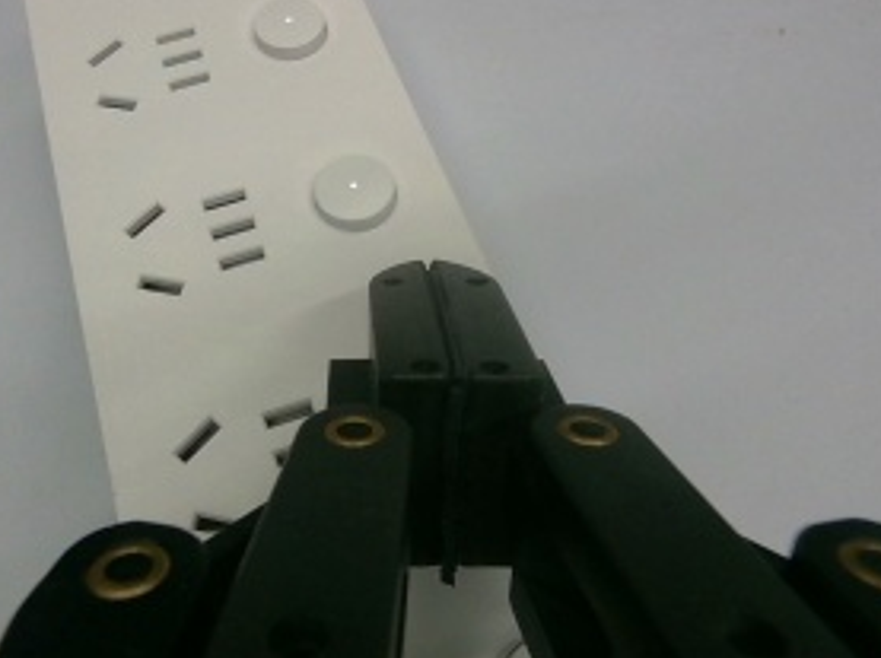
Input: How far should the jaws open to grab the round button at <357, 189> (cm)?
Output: I'd say 1.6 cm.
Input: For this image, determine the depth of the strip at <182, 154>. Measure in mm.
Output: Roughly 133 mm.
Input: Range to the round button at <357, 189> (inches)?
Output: Around 5.0 in.
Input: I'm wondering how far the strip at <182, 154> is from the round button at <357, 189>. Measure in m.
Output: Around 0.035 m.
